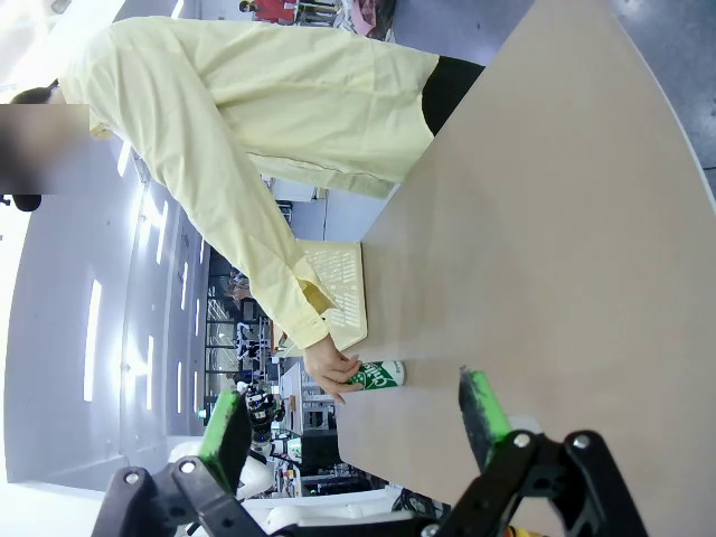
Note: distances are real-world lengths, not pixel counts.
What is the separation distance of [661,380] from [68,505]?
2.340m

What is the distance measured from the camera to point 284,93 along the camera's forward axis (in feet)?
2.022

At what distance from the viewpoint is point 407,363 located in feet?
2.434

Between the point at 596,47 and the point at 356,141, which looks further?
the point at 356,141

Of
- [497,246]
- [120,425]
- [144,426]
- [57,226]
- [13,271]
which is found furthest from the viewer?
[144,426]

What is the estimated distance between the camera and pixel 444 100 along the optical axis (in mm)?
674

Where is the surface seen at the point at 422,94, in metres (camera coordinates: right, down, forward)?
(0.118, -0.331, 0.677)

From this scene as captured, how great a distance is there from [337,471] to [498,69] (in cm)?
389.2

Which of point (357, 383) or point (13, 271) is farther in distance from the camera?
point (13, 271)

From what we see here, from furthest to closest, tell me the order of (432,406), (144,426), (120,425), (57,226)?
(144,426) > (120,425) > (57,226) > (432,406)

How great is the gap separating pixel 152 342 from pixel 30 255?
316.6 cm

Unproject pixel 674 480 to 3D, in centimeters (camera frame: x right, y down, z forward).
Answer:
(25.3, 16.5, 21.6)

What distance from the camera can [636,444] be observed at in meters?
0.264

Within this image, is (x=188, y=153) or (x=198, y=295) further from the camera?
(x=198, y=295)

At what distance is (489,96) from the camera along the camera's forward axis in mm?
491

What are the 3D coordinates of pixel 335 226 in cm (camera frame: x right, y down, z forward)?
(-22.8, -48.3, 394.6)

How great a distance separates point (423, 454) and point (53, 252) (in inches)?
108.28

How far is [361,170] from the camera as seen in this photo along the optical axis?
2.459 feet

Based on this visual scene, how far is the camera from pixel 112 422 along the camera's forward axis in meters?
3.215

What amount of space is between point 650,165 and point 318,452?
11.245 feet

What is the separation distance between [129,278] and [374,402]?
4.073m

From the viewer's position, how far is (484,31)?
61.68 inches

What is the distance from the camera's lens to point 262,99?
0.617 meters
